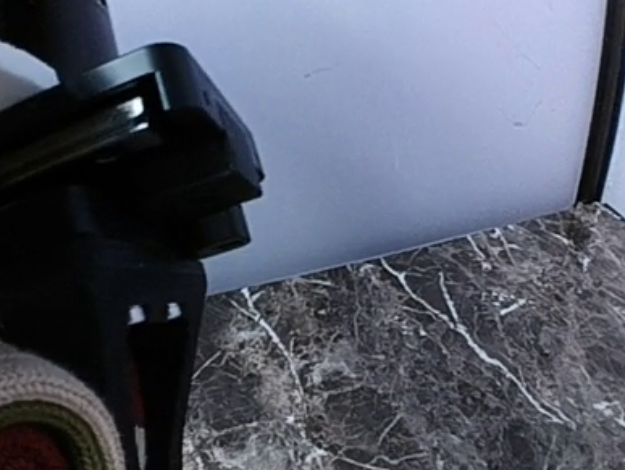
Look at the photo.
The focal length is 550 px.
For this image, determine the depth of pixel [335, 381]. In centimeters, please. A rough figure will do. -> Looks like 49 centimeters.
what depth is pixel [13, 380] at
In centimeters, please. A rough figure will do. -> 6 centimeters or so.
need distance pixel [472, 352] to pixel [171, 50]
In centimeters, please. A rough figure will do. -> Just about 49 centimeters.
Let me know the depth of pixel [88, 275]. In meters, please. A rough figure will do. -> Its depth is about 0.08 meters.
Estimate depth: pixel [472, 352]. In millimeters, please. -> Pixel [472, 352] sits about 515 millimeters away.
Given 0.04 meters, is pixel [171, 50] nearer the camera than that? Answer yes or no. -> no
